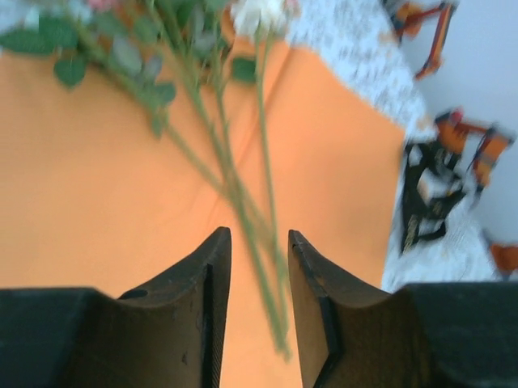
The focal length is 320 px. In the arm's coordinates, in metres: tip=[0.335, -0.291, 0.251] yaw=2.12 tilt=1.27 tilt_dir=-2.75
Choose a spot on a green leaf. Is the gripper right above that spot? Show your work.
Green leaf: pixel (19, 40)
Where the gripper would land: (164, 279)
Offset right in the image ≈ -0.175 m
Offset up in the image ≈ 0.218 m
Image right, in the arm's axes = (cos(yaw), sin(yaw)) = (cos(2.12), sin(2.12)) = (-0.522, 0.853)
Image up, in the arm's axes = (-sin(yaw), cos(yaw)) = (-0.853, -0.522)
Move = offset right × image right + offset up × image up = -0.175 × (-0.522, 0.853) + 0.218 × (-0.853, -0.522) = (-0.095, -0.263) m
Goal = tip + move = (0.335, -0.291) + (-0.095, -0.263) = (0.240, -0.554) m
Length of the move = √((-0.095)² + (-0.263)²) = 0.280 m
Lined up (within 0.02 m)? 0.280 ≥ 0.02, so no
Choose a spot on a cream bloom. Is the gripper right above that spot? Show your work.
Cream bloom: pixel (272, 15)
Where the gripper would land: (164, 279)
Offset right in the image ≈ 0.100 m
Offset up in the image ≈ 0.364 m
Image right, in the arm's axes = (cos(yaw), sin(yaw)) = (cos(2.12), sin(2.12)) = (-0.522, 0.853)
Image up, in the arm's axes = (-sin(yaw), cos(yaw)) = (-0.853, -0.522)
Move = offset right × image right + offset up × image up = 0.100 × (-0.522, 0.853) + 0.364 × (-0.853, -0.522) = (-0.363, -0.105) m
Goal = tip + move = (0.335, -0.291) + (-0.363, -0.105) = (-0.028, -0.396) m
Length of the move = √((-0.363)² + (-0.105)²) = 0.378 m
Lined up (within 0.02 m)? 0.378 ≥ 0.02, so no
